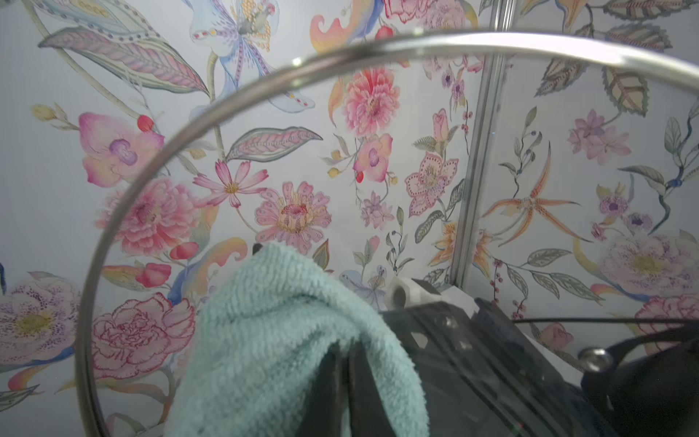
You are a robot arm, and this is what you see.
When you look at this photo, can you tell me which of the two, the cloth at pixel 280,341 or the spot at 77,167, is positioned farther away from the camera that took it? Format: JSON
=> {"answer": "spot at 77,167"}
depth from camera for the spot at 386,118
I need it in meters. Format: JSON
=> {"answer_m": 0.500}
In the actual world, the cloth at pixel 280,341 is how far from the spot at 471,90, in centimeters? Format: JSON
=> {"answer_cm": 67.2}
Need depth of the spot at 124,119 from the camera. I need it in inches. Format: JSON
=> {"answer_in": 12.2}
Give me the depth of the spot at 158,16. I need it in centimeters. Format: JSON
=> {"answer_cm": 29.8}
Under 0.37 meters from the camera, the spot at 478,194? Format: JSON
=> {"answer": false}
